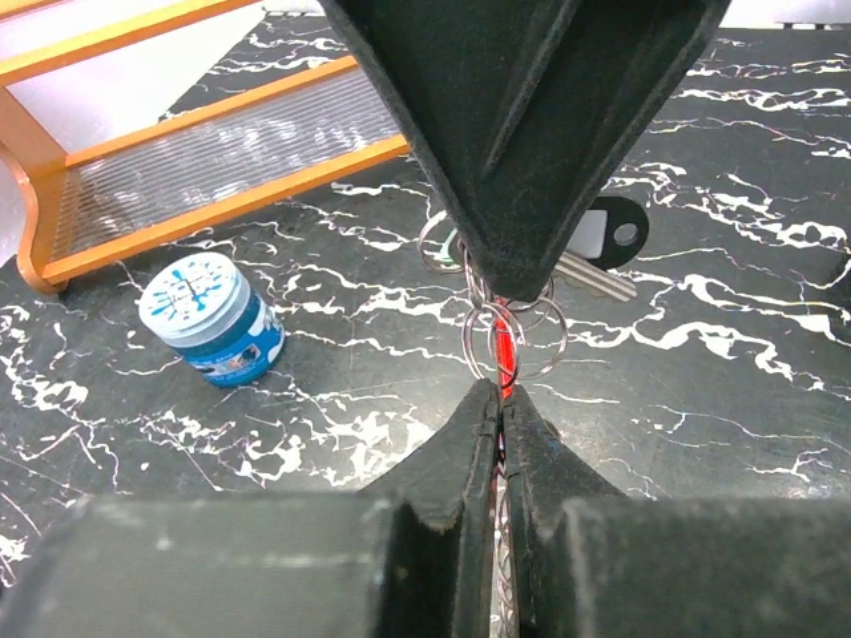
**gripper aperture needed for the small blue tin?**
6.0cm.

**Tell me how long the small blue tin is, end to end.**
9.1cm.

